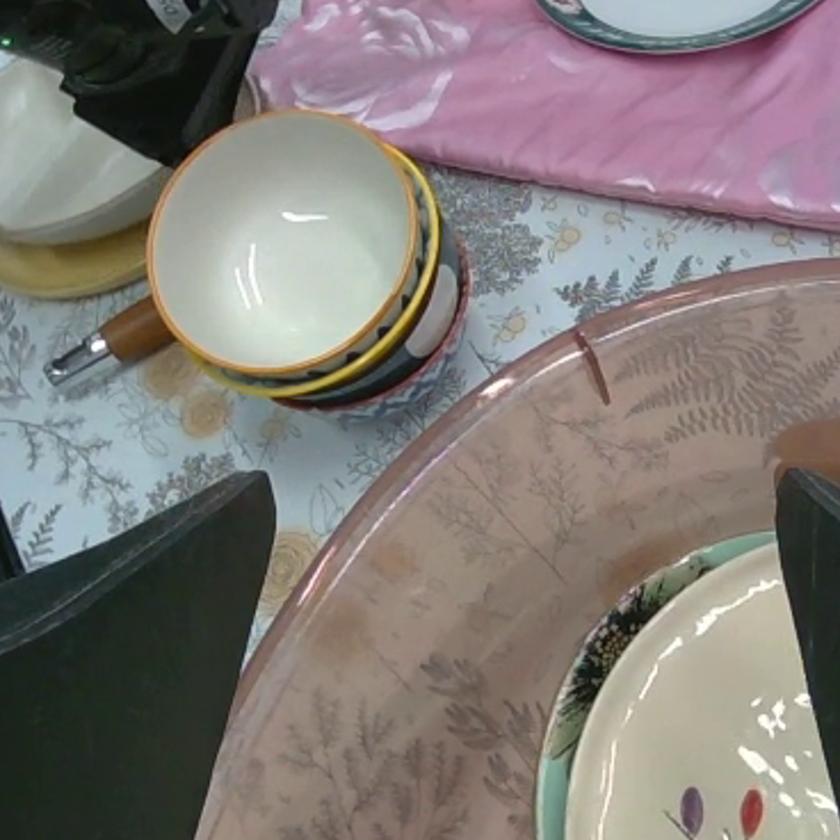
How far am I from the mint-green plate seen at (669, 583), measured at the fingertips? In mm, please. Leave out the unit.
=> 213
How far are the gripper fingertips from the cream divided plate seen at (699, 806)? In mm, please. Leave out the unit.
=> 205
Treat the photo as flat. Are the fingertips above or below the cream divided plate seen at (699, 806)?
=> above
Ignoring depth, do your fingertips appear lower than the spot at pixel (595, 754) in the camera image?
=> no
